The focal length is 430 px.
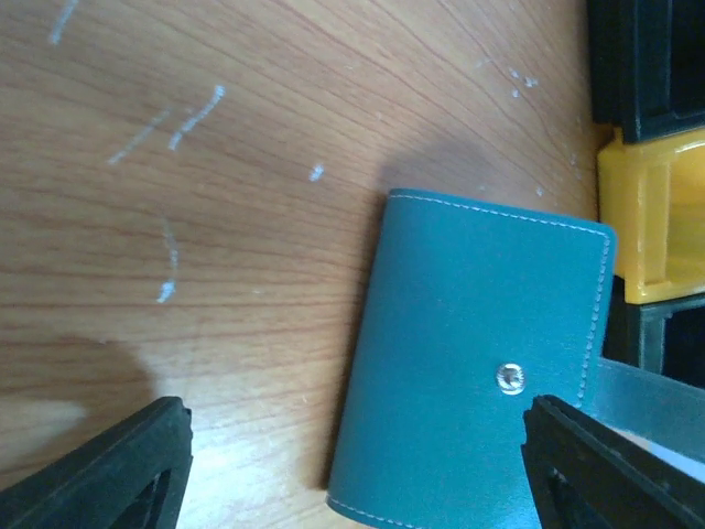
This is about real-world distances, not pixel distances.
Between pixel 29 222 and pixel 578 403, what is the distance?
14.6cm

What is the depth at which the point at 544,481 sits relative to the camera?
0.286 feet

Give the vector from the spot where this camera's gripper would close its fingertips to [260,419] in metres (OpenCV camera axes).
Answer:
(-0.026, 0.008, 0.026)

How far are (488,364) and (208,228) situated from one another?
90 mm

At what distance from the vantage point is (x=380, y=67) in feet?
0.464

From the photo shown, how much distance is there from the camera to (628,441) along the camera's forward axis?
0.069 metres

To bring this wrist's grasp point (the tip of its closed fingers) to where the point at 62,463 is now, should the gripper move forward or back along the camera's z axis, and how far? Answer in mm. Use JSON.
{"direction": "back", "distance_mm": 31}

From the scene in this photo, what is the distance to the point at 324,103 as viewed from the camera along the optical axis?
0.414 feet

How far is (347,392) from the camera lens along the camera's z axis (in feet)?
0.478

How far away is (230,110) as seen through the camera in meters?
0.105

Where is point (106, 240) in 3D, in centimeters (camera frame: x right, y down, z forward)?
(-5.0, -0.5, 8.8)

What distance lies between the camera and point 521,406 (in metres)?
0.130

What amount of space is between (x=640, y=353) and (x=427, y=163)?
0.927ft

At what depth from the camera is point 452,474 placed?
0.429ft

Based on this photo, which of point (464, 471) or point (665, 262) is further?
point (665, 262)

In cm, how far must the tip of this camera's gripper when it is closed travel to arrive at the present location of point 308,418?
4.3

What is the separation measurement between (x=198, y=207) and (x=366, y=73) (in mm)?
72

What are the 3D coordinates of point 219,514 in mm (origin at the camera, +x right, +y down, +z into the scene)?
(-35, 66, 114)

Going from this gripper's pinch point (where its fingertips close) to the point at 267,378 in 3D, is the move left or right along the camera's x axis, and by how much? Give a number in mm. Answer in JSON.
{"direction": "left", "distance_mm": 24}

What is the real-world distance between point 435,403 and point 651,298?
0.268 metres

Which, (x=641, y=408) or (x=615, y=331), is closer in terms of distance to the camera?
(x=641, y=408)

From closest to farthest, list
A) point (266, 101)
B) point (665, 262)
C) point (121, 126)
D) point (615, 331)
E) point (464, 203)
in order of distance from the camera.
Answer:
point (121, 126)
point (266, 101)
point (464, 203)
point (665, 262)
point (615, 331)

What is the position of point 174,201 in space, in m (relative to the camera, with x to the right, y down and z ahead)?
(-0.040, -0.015, 0.098)

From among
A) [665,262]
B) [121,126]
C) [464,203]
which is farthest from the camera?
[665,262]

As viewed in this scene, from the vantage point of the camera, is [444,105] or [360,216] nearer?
[360,216]

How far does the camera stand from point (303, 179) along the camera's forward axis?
0.405 feet

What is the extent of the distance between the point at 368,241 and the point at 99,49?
9.0 cm
